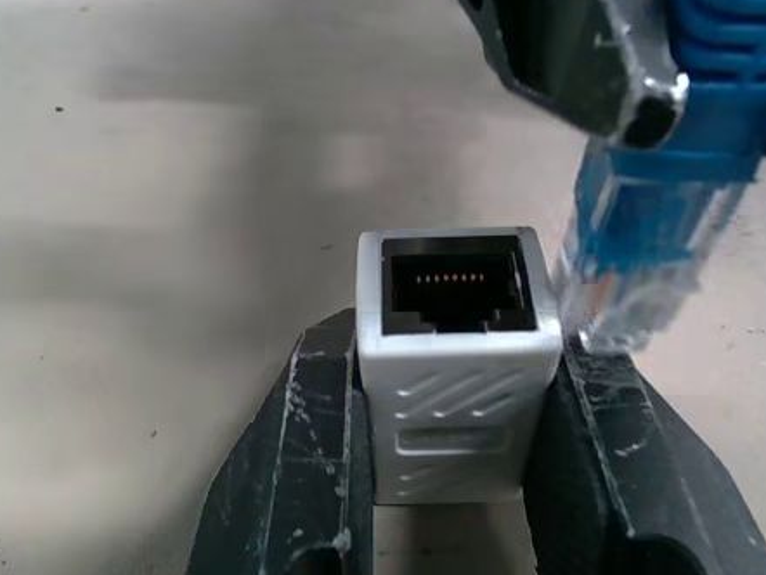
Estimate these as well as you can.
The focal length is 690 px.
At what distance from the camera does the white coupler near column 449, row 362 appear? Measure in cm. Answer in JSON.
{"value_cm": 7.3}
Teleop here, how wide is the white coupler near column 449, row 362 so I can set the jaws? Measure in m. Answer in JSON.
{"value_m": 0.021}
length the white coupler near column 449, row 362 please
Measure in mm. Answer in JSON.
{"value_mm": 35}
